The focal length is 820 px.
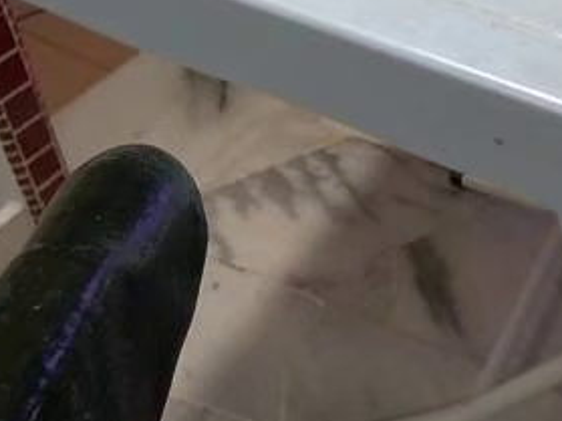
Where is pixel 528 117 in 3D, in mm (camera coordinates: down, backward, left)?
(-27, -232, -73)

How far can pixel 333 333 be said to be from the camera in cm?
100.0

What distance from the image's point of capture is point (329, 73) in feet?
0.883

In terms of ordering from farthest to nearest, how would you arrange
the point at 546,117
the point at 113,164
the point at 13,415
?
the point at 546,117
the point at 113,164
the point at 13,415

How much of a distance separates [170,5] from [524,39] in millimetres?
125

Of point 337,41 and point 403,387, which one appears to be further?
point 403,387

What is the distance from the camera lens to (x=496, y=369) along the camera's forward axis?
93.4cm

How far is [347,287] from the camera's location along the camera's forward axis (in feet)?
3.413

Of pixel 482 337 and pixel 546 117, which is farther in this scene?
pixel 482 337

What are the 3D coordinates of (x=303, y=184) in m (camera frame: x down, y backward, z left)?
(-0.039, -1.163, -0.033)

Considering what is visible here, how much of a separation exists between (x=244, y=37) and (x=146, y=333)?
212mm

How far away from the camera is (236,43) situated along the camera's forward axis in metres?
0.285

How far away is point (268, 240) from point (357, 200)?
0.136 meters

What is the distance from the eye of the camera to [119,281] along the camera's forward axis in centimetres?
7.6

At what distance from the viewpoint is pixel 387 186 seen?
114.7 cm

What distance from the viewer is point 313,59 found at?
269 mm

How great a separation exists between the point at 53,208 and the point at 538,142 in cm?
17.8

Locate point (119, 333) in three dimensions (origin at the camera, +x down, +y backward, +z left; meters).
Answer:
(0.011, -0.075, 0.014)

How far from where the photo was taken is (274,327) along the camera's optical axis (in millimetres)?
1015

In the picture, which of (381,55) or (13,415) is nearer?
(13,415)

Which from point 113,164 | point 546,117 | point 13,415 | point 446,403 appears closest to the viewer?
point 13,415

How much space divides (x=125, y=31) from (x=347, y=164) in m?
0.881

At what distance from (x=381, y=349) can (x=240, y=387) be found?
0.170m
